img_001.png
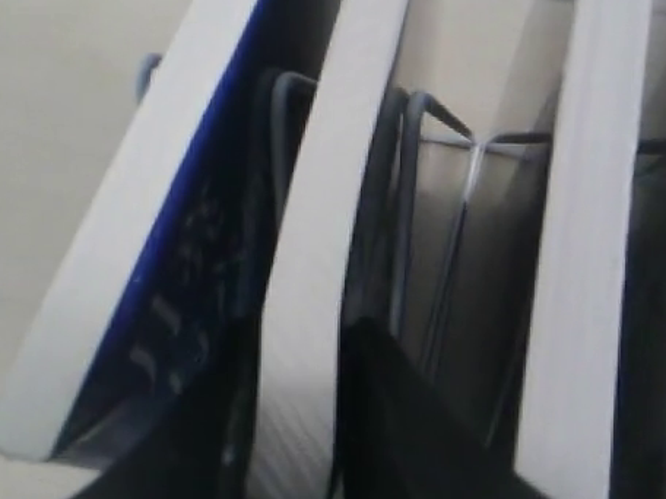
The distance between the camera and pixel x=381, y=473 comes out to 8 cm.
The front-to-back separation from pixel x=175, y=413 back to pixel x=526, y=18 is 28 cm.
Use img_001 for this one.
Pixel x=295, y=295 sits 10 cm from the camera.
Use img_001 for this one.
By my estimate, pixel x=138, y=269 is 11 cm from the camera.
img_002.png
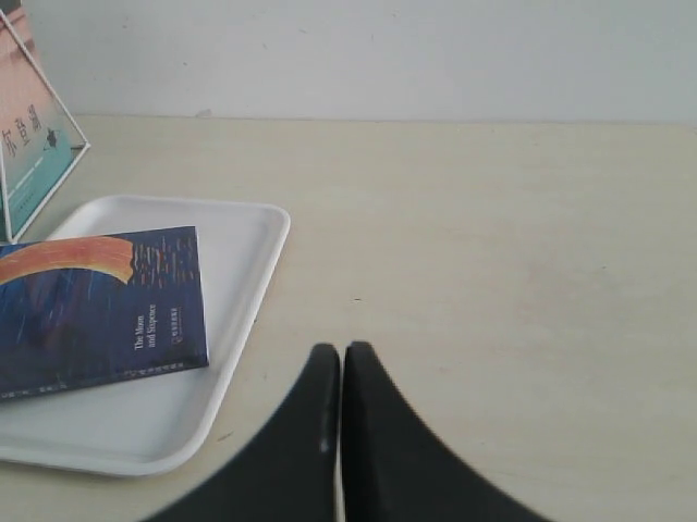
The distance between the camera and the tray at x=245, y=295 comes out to 40 cm.
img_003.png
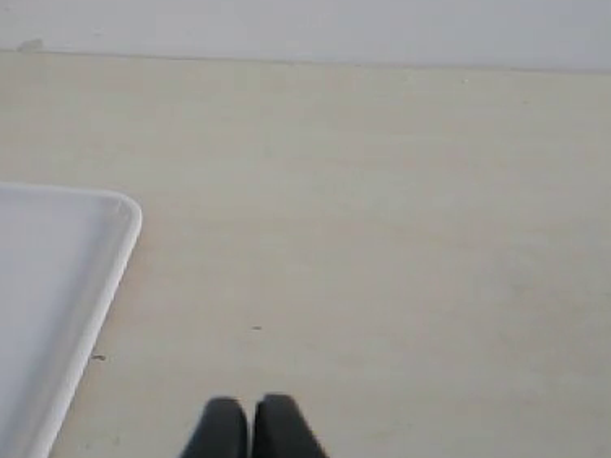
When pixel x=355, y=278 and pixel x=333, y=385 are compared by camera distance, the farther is pixel x=355, y=278.
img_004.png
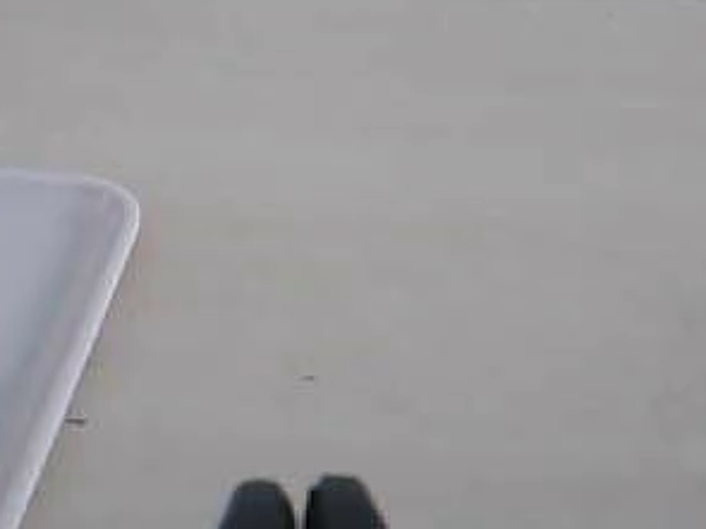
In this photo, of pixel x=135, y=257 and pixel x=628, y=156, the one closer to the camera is pixel x=135, y=257.
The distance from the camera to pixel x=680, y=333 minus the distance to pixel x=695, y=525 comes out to 7 cm.
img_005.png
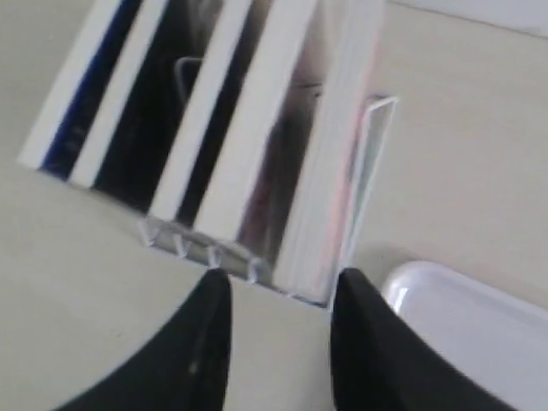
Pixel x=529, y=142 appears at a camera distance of 41 cm.
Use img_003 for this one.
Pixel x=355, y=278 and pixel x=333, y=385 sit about 8 cm from each other.
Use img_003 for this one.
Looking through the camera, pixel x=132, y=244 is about 44 cm away.
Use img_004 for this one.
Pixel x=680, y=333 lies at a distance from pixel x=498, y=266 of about 7 cm.
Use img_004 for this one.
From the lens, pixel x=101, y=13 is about 63 cm away.
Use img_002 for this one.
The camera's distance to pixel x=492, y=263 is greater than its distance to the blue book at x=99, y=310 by 6 cm.
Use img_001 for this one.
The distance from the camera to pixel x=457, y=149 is 34 cm.
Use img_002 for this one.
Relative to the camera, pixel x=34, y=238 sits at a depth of 47 cm.
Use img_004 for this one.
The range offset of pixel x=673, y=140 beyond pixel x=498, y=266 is 8 cm.
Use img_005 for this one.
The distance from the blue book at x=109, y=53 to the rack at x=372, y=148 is 24 cm.
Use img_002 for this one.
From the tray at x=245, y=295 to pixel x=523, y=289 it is 21 cm.
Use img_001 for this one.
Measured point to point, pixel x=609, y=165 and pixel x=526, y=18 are 29 cm apart.
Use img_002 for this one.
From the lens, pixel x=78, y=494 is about 28 cm away.
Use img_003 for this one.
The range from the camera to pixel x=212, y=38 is 66 cm.
